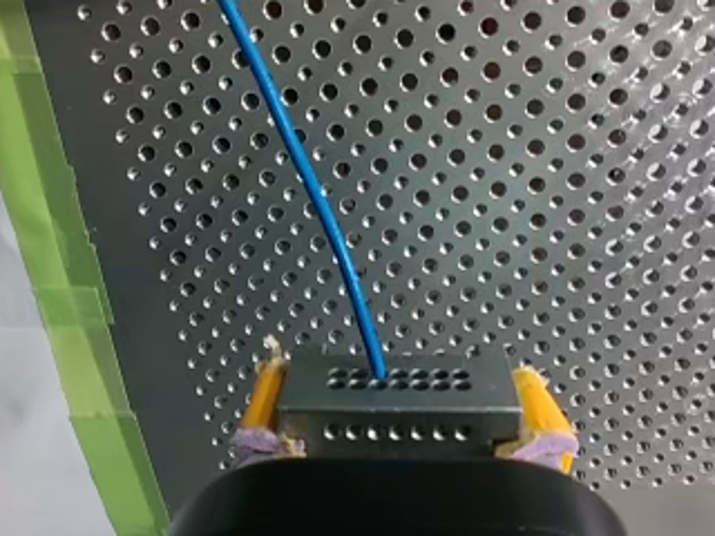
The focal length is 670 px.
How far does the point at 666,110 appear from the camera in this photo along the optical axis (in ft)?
1.075

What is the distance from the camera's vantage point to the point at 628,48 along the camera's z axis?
0.317 m

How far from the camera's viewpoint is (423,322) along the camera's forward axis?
0.390m

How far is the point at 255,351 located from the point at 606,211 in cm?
21.7

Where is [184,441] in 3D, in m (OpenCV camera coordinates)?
(-0.112, 0.113, 0.442)

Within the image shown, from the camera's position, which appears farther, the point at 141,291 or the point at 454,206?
the point at 141,291

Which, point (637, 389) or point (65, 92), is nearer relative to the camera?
point (65, 92)

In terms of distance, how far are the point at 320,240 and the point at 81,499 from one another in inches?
10.36

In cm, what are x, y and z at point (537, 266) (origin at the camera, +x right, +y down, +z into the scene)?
(10.0, -0.1, 36.9)

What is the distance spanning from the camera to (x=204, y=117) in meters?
0.350

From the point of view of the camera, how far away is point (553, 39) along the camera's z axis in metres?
0.321

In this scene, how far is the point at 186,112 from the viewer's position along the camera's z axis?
1.146ft

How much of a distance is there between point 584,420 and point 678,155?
0.171m

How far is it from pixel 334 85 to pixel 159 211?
0.388ft

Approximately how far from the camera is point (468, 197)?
1.167ft

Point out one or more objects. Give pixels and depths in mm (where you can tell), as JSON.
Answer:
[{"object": "perforated table", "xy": [640, 224], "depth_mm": 354}, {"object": "blue cable", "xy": [311, 190]}, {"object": "black connector", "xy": [401, 405]}]

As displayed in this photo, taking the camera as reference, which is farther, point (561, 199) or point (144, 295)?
point (144, 295)

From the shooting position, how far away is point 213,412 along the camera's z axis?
0.430 metres
